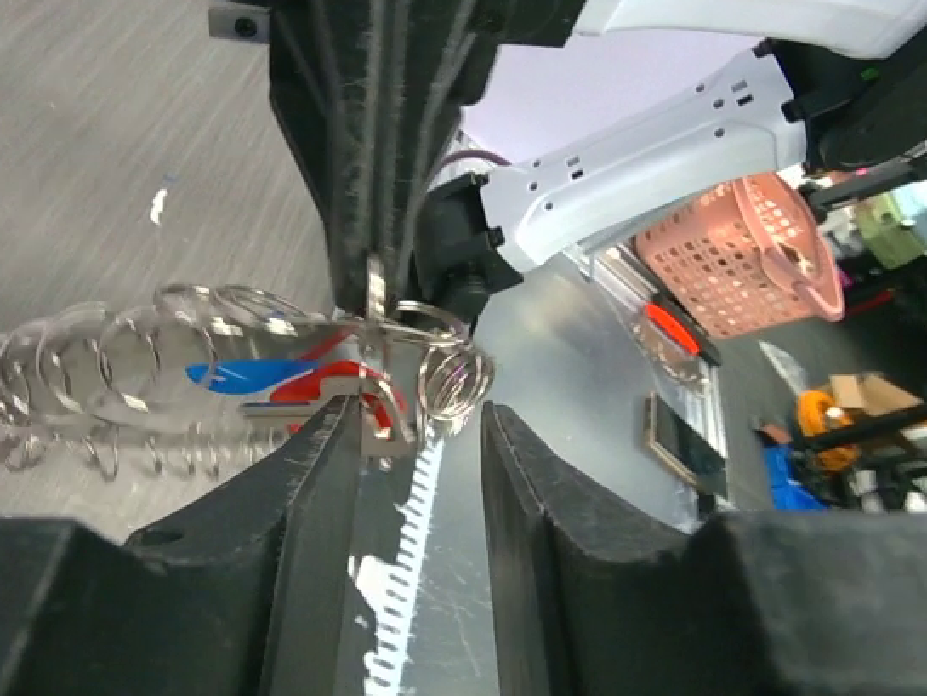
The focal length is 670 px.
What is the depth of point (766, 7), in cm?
29.4
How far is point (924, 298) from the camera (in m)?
4.301
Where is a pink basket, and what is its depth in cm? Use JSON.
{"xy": [742, 256], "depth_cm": 89.5}
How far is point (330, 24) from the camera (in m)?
0.130
